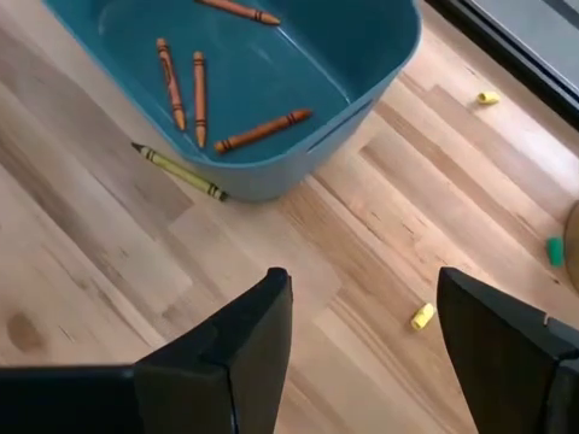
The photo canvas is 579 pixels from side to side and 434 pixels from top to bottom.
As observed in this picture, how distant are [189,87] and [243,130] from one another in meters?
0.064

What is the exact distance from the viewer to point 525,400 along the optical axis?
62 mm

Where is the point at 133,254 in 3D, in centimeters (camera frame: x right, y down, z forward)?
(-12.3, 3.0, 32.5)

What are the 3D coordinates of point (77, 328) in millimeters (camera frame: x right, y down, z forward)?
(-157, 83, 309)

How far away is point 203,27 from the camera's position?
1.250ft

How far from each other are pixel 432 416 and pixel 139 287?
0.823 ft

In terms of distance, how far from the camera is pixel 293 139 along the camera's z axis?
352 millimetres

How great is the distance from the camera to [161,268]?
323mm

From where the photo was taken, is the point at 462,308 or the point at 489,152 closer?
the point at 462,308

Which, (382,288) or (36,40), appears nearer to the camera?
(382,288)

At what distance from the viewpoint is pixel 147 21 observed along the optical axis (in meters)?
0.380

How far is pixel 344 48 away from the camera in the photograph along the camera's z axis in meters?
0.339

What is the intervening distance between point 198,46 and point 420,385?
1.171 ft

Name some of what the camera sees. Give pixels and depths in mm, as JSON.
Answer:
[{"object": "teal plastic tub", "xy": [304, 72], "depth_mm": 370}]

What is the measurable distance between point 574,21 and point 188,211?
6.225 feet

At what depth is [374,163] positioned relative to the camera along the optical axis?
13.82 inches

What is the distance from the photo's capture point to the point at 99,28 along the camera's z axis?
1.219 ft

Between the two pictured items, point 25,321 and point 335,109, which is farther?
point 335,109
